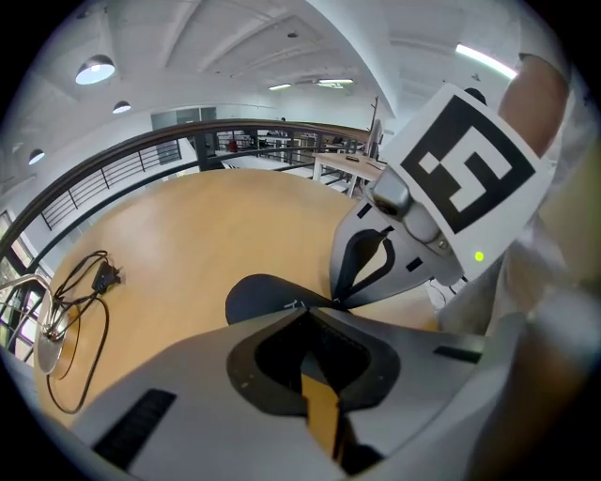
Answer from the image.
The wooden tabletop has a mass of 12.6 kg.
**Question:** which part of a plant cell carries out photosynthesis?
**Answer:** The chloroplast carries out photosynthesis.

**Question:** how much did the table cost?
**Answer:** Can't tell from the photo.

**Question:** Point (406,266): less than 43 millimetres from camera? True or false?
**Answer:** False

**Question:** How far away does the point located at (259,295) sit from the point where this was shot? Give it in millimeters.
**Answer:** 129

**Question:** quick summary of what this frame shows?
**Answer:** A fisheye view of two grippers meeting at a dark, flat, rounded object over a wooden table, with a railing and a large white room behind.

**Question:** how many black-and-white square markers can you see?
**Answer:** There is one black-and-white square marker.

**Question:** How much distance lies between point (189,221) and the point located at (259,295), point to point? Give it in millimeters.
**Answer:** 271

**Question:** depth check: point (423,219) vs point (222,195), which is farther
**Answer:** point (222,195)

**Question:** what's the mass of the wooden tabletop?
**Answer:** The wooden tabletop has a mass of 12.6 kg.

